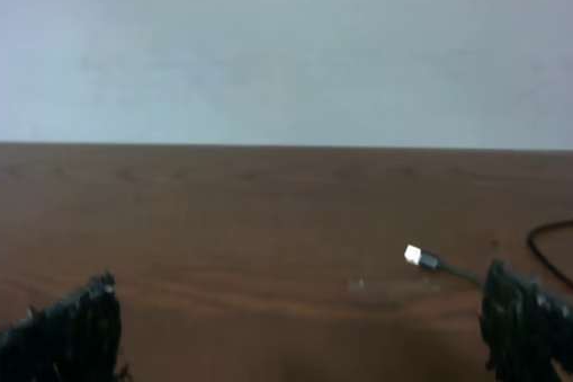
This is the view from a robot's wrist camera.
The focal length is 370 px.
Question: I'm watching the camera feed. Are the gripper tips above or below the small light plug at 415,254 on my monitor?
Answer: Below.

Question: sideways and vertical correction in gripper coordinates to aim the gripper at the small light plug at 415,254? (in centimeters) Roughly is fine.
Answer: 12 cm to the right, 15 cm down.

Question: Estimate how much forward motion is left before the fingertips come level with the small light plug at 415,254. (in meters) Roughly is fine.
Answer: 0.23 m.

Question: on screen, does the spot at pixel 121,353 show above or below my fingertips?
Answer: Below.

